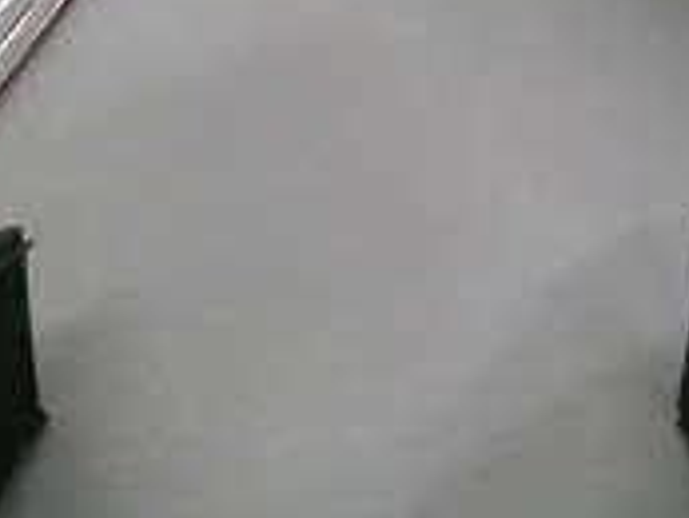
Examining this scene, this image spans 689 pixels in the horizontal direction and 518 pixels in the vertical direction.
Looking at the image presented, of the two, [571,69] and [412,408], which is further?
[571,69]

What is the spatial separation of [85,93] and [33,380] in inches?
1.87

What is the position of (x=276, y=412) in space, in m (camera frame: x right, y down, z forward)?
(-0.008, 0.018, 0.103)

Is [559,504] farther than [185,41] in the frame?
No

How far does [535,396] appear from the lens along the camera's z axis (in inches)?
4.17

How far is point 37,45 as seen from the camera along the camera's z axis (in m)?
0.126

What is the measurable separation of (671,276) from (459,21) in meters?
0.049

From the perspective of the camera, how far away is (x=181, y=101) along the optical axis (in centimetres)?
12.3

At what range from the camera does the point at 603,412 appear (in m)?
0.106

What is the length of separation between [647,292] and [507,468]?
3.0 centimetres

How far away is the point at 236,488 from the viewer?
0.326ft

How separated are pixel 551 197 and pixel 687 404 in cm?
3.2

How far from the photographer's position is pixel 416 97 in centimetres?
12.5

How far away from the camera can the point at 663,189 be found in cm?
12.0

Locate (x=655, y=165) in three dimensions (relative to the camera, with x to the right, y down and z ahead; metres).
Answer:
(0.042, -0.013, 0.122)

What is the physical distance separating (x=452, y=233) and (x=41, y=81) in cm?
6.3

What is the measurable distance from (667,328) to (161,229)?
2.58 inches

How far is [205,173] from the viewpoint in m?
0.118

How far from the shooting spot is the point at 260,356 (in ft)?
0.349

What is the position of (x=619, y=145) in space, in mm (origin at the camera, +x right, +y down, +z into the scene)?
(38, -16, 123)
